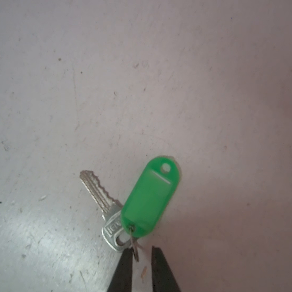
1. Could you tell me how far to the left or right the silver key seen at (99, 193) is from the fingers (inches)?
Looks like 1.1 in left.
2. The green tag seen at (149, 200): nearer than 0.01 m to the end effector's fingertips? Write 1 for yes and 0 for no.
0
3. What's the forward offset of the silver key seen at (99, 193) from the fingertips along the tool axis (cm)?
3.2 cm forward.
